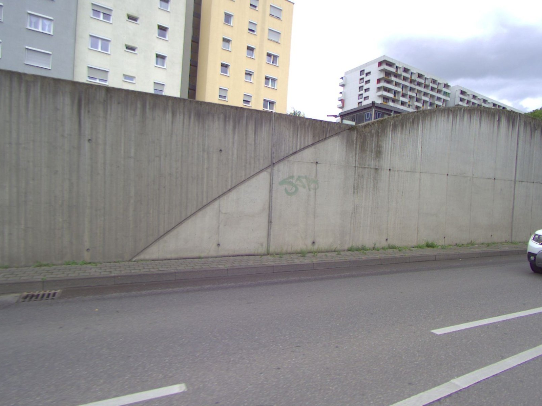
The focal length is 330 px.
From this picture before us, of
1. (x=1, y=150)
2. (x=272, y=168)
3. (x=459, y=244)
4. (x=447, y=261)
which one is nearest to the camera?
(x=1, y=150)

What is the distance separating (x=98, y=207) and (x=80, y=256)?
0.93 m

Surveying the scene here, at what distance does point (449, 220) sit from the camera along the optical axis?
1103 centimetres

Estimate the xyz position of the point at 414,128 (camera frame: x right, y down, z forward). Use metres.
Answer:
(4.33, -2.15, 10.11)

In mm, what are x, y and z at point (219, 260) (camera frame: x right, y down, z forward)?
(-1085, 1156, 6945)

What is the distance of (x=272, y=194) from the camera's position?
7934 mm

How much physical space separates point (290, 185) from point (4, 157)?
561 centimetres

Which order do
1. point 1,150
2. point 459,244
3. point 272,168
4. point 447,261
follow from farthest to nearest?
point 459,244
point 447,261
point 272,168
point 1,150

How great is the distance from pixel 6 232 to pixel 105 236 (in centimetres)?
153

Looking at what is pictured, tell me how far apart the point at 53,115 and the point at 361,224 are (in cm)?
750

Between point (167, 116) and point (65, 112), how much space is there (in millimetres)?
1786

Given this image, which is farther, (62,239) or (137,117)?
(137,117)

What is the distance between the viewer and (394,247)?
30.7 feet

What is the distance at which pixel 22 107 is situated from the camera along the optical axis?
222 inches

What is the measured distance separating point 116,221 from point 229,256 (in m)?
2.40

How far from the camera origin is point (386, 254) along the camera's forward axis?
841 centimetres

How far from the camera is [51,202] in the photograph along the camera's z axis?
593cm

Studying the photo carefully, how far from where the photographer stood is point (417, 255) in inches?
351

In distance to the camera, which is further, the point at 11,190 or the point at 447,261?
the point at 447,261

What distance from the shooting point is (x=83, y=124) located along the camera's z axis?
6.11 metres

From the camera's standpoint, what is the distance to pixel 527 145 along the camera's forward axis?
1303cm

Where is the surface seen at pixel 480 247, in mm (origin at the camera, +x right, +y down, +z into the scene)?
(6408, 1314, 10289)

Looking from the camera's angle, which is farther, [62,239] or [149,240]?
[149,240]
